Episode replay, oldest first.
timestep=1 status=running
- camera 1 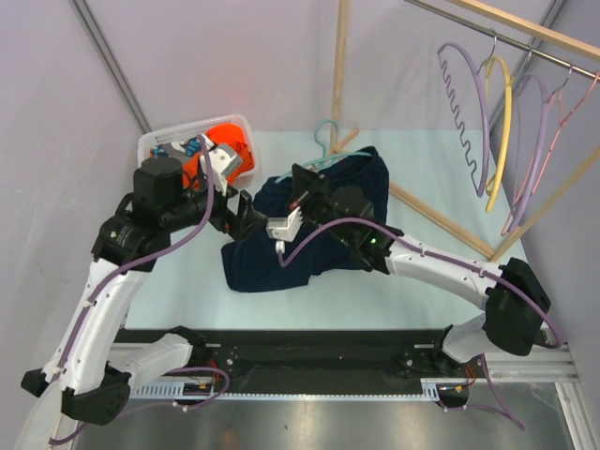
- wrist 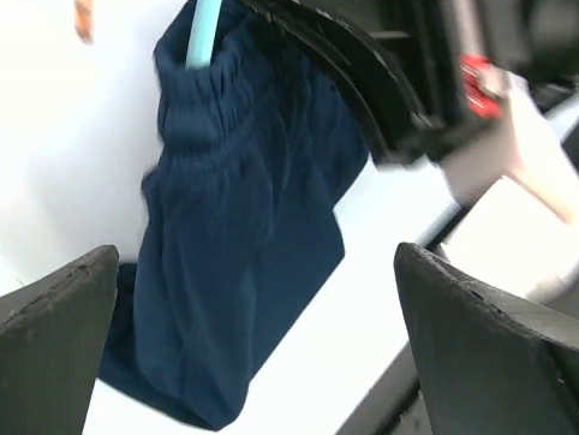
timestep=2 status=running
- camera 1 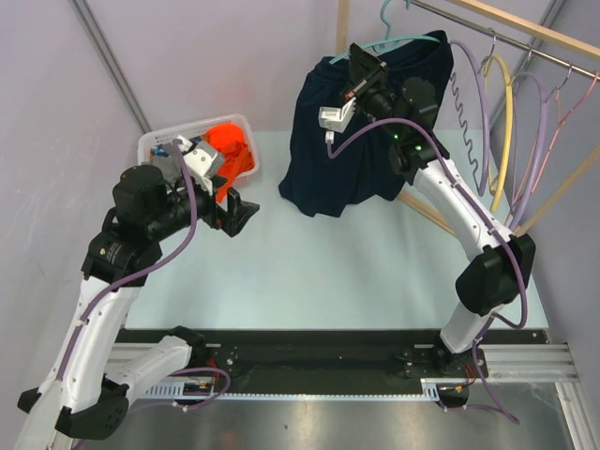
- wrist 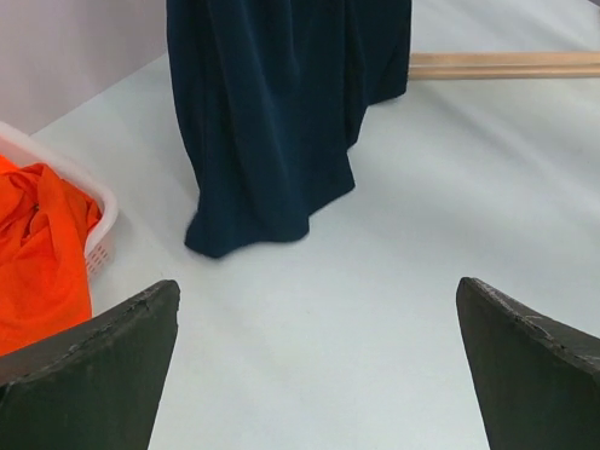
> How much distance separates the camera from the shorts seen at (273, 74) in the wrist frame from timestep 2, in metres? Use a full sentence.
In camera coordinates, the shorts seen at (273, 74) in the wrist frame from timestep 2 has a depth of 0.465 metres.
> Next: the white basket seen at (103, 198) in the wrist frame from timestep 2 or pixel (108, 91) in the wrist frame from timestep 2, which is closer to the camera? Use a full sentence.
Of the white basket seen at (103, 198) in the wrist frame from timestep 2 and pixel (108, 91) in the wrist frame from timestep 2, nearest the camera position is the white basket seen at (103, 198) in the wrist frame from timestep 2.
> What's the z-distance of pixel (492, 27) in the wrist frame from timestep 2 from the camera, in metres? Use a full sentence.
The z-distance from the camera to pixel (492, 27) in the wrist frame from timestep 2 is 0.723 metres.
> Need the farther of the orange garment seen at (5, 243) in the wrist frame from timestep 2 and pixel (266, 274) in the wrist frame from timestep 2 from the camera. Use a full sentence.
Of the orange garment seen at (5, 243) in the wrist frame from timestep 2 and pixel (266, 274) in the wrist frame from timestep 2, the camera is farther from pixel (266, 274) in the wrist frame from timestep 2.
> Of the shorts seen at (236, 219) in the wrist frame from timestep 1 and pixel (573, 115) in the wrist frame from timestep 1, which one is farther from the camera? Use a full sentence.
Of pixel (573, 115) in the wrist frame from timestep 1 and the shorts seen at (236, 219) in the wrist frame from timestep 1, the camera is farther from pixel (573, 115) in the wrist frame from timestep 1.
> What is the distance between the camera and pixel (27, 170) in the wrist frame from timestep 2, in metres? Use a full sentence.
Along the camera's viewing axis, pixel (27, 170) in the wrist frame from timestep 2 is 0.487 metres out.
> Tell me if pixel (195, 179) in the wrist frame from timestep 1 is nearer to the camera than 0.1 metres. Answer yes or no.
No.
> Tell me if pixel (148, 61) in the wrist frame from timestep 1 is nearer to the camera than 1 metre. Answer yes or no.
Yes.
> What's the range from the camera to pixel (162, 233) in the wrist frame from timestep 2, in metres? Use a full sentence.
From the look of it, pixel (162, 233) in the wrist frame from timestep 2 is 0.588 metres from the camera.
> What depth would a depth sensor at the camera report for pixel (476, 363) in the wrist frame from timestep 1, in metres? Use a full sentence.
Looking through the camera, pixel (476, 363) in the wrist frame from timestep 1 is about 0.099 metres away.
